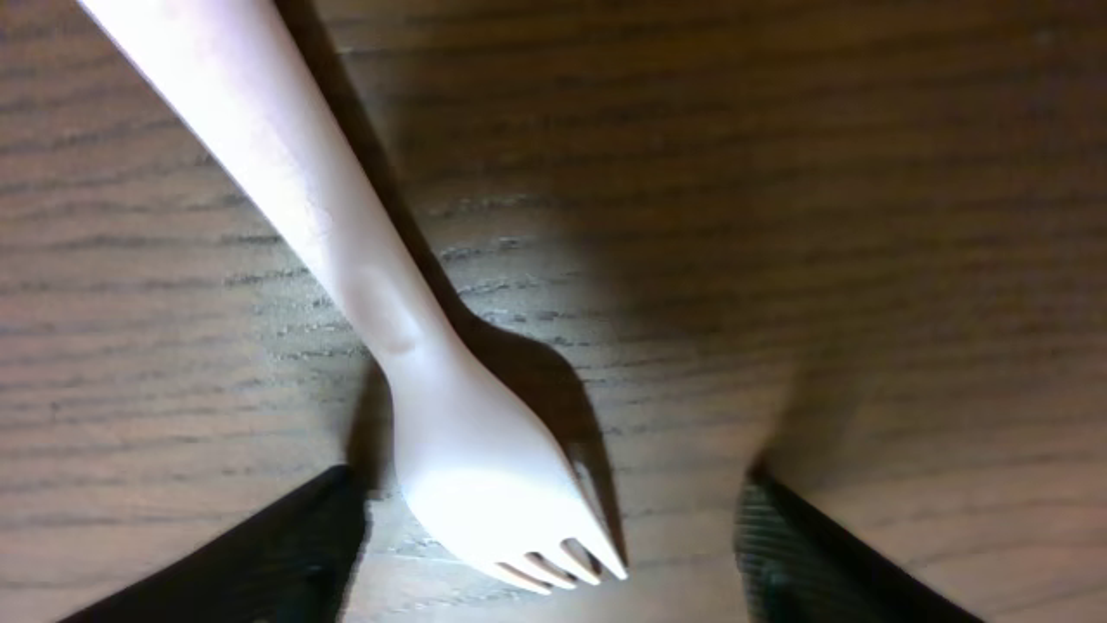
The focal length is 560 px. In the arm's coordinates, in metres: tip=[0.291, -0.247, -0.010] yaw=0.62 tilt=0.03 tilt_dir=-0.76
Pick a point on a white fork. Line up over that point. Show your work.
White fork: at (490, 485)
Going straight down, the gripper lands at: (547, 515)
Offset right in the picture: about -0.008 m
Offset up in the picture: about 0.012 m
Picture right, in the arm's axes = (cos(yaw), sin(yaw)) = (cos(0.62), sin(0.62)) = (0.814, 0.581)
Picture up, in the arm's axes = (-sin(yaw), cos(yaw)) = (-0.581, 0.814)
Move = offset right * picture right + offset up * picture up = -0.008 * (0.814, 0.581) + 0.012 * (-0.581, 0.814) = (-0.013, 0.005) m
Target = tip + move = (0.291, -0.247) + (-0.013, 0.005) = (0.278, -0.242) m
Length of the move = sqrt((-0.013)^2 + 0.005^2) = 0.014 m
Already lined up (within 0.02 m)? 0.014 < 0.02, so yes
